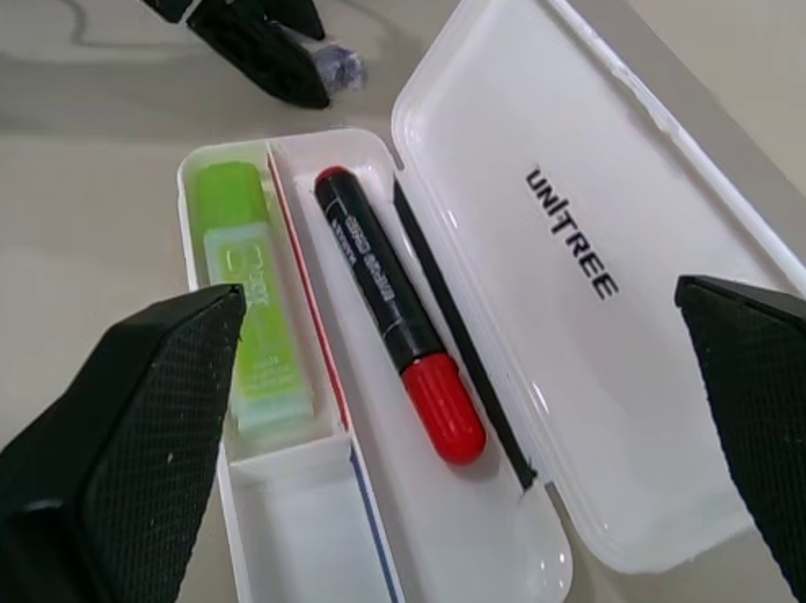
Q1. Suppose a fan blew on the lid at (563, 199) from the side that faces the centre of the picture. Which way would it get pushed, right or left?
A1. right

Q2. Which way would you flick the lid at (563, 199), left or right from the camera's view, to widen its gap to the red marker at (438, 391)?
A2. right

Q3. Would a block dropped immediately to the image-left of the red marker at (438, 391) crowd the space between the red marker at (438, 391) and the lime-green marker at (270, 396)?
A3. yes

Q4. Is the left half of the image free of the lime-green marker at (270, 396)?
A4. no

